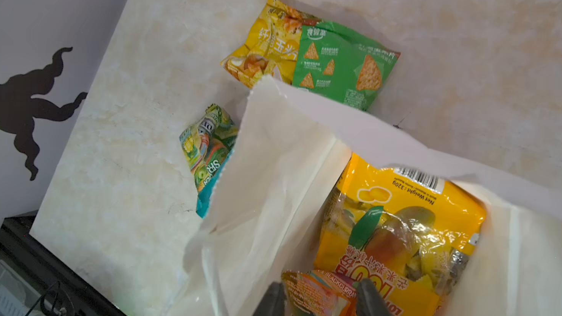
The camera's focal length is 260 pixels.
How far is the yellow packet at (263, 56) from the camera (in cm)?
35.8
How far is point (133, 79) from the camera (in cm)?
45.1
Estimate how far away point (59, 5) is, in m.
0.45
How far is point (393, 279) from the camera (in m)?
0.27
